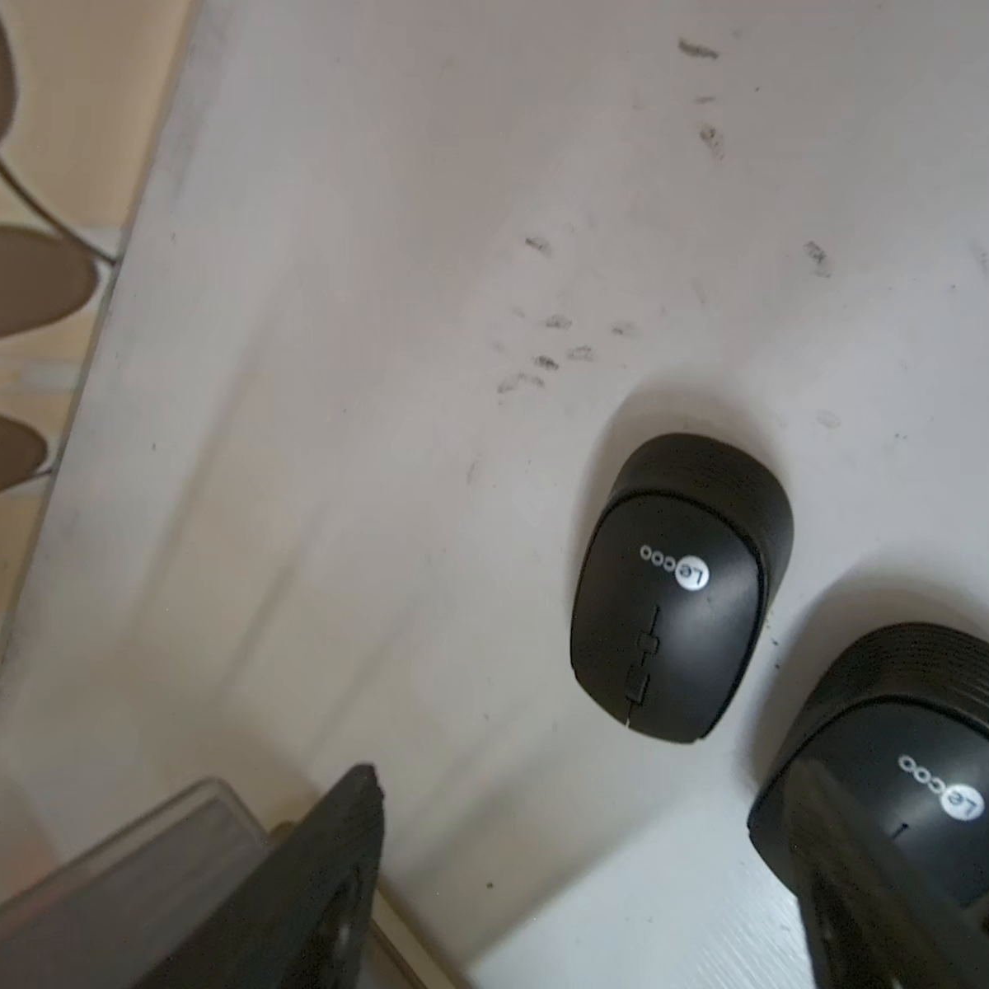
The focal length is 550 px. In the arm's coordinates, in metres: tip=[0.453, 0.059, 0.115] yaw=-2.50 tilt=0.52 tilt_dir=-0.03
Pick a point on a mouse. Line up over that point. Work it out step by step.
Mouse: pixel (681, 591)
Spot straight below the gripper: (681, 632)
Error right in the image ≈ 0.000 m
Error up in the image ≈ 0.013 m
Image right, in the arm's axes = (cos(yaw), sin(yaw)) = (cos(-2.50), sin(-2.50)) = (-0.801, -0.598)
Image up, in the arm's axes = (-sin(yaw), cos(yaw)) = (0.598, -0.801)
Move = error right × image right + error up × image up = 0.000 × (-0.801, -0.598) + 0.013 × (0.598, -0.801) = (0.008, -0.010) m
Target = tip + move = (0.453, 0.059) + (0.008, -0.010) = (0.461, 0.049) m
Length of the move = √(0.008² + (-0.010)²) = 0.013 m
Lined up to begin with (within 0.02 m)? 0.013 < 0.02, so yes
